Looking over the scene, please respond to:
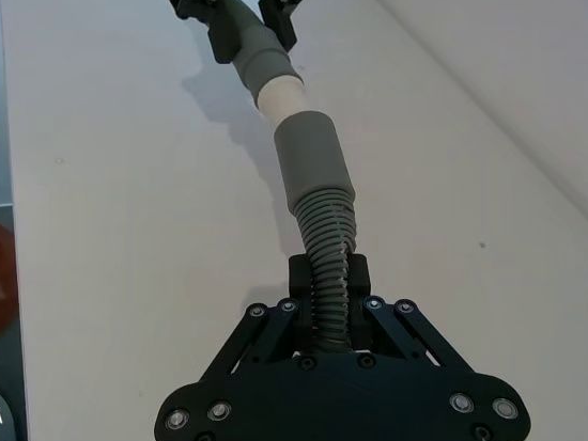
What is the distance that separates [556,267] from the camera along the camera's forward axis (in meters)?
0.313

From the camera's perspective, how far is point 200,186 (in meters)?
0.302

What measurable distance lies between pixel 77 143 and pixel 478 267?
0.303m

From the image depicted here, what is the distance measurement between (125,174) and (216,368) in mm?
209

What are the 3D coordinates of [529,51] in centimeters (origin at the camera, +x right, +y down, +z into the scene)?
(27.1, -19.4, 46.6)

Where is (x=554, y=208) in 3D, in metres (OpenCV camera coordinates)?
(0.229, -0.010, 0.357)

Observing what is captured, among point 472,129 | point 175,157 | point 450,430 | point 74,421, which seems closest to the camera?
point 450,430

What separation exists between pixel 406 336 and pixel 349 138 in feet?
0.825

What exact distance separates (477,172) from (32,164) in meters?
0.350

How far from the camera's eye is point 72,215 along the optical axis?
0.271 m

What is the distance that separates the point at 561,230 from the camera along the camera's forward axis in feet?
1.117

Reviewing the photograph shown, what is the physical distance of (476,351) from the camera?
25.9 centimetres

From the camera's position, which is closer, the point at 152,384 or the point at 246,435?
the point at 246,435

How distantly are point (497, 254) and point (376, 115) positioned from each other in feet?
0.557

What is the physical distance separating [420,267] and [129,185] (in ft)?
0.684

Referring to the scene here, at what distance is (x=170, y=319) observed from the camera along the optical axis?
240 millimetres

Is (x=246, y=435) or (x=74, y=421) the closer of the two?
(x=246, y=435)

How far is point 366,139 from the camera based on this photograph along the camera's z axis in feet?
1.205

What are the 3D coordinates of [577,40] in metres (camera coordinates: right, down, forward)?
(0.295, -0.188, 0.418)

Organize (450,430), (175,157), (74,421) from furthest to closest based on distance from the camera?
(175,157) → (74,421) → (450,430)

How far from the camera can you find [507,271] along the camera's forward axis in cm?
30.1

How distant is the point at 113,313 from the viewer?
0.237 meters
